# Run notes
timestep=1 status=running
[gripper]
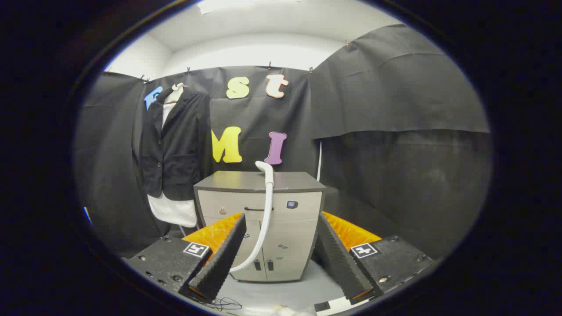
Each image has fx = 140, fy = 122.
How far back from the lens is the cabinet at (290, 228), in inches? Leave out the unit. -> 22.7
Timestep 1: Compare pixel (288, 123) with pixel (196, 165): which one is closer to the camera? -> pixel (196, 165)
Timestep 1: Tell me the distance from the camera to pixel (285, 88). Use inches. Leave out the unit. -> 44.8
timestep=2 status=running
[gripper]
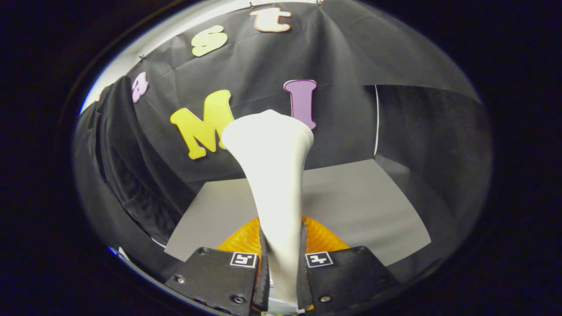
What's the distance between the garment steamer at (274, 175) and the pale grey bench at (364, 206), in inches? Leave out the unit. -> 7.5
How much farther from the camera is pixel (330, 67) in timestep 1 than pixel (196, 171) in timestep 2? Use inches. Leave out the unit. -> 4.6
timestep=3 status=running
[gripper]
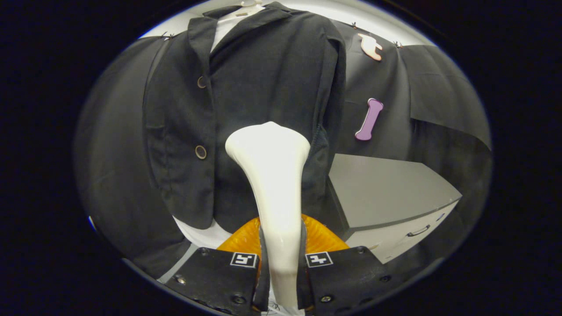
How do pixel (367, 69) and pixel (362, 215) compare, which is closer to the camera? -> pixel (362, 215)
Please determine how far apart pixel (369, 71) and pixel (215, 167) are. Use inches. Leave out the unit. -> 36.8
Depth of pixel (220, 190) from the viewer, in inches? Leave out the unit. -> 8.1
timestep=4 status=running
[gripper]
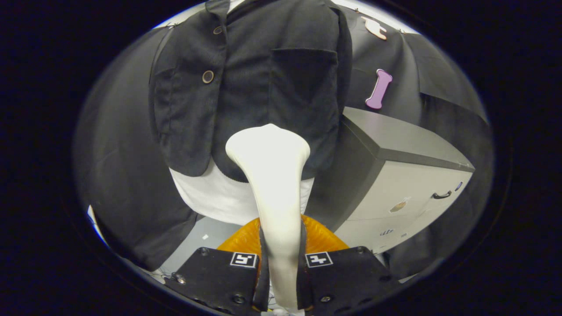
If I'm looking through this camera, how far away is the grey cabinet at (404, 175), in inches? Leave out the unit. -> 5.7
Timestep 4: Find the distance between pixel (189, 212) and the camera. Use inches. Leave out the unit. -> 39.1
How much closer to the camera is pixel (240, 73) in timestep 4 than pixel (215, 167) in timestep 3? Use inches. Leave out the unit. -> 1.6
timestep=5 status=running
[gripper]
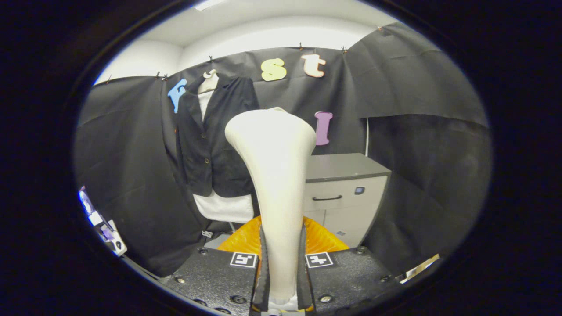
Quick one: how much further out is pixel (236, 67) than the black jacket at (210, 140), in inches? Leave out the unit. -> 13.5
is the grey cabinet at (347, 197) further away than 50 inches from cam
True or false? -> false
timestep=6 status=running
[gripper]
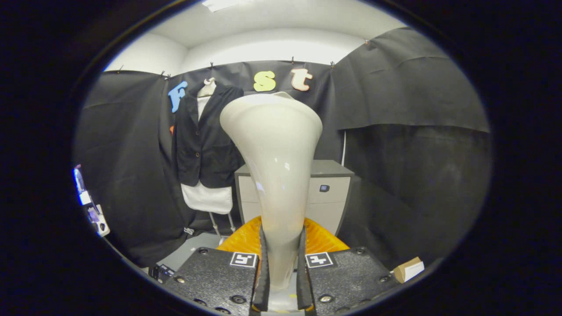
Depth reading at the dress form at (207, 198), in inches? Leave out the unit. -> 27.5
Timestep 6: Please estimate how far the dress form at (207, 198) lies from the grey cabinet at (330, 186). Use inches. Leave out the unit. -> 26.4
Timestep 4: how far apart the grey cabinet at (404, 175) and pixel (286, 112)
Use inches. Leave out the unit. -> 7.8
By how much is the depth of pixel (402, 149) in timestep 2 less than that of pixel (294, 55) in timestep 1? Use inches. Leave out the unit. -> 20.5
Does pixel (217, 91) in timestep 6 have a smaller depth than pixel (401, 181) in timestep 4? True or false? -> false
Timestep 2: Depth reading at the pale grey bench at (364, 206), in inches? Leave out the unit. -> 8.2
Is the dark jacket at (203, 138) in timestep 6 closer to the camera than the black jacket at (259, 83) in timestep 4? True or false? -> false
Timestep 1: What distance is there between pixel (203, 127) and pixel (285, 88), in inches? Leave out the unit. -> 34.6
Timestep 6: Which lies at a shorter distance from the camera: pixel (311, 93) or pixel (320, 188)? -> pixel (320, 188)
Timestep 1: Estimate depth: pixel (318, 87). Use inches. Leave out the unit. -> 39.4
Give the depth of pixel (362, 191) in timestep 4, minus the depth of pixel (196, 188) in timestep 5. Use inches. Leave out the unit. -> -16.9
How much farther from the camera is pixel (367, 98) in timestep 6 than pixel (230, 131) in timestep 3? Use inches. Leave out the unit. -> 20.5
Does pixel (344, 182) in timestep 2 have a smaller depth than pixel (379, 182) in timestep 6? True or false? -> true
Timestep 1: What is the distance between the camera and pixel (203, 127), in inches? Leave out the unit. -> 23.3
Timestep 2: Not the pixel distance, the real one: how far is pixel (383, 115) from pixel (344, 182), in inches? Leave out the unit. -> 21.3
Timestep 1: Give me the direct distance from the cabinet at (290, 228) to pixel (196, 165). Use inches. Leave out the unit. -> 21.8
